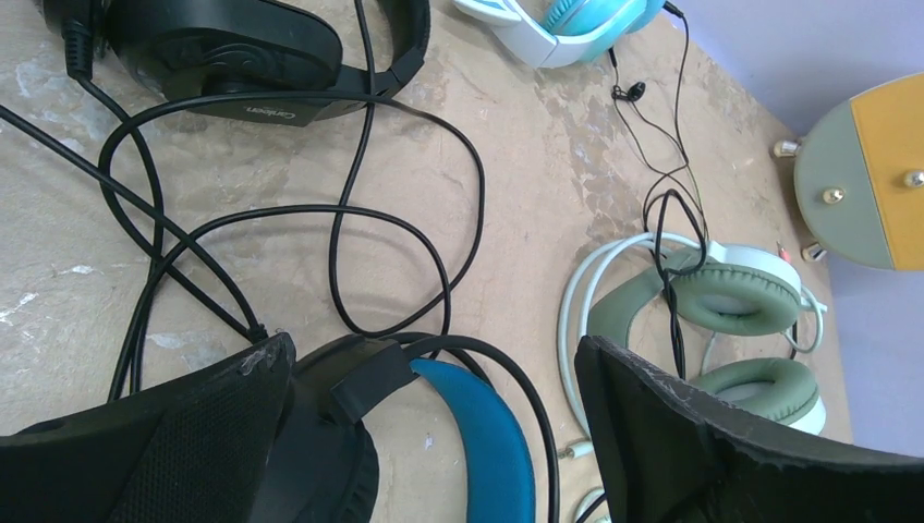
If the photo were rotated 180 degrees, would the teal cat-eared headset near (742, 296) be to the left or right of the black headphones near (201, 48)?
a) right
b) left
b)
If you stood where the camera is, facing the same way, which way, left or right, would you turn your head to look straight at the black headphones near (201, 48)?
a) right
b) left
b)
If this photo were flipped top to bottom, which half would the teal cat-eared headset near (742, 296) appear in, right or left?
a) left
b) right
b)
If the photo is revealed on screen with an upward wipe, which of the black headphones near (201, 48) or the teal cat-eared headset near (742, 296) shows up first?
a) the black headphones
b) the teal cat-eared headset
b)
